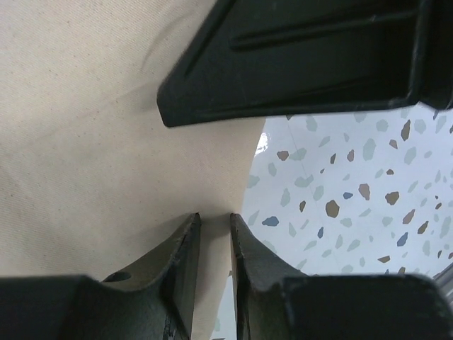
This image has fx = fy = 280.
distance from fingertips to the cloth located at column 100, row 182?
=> approx. 6.0 cm
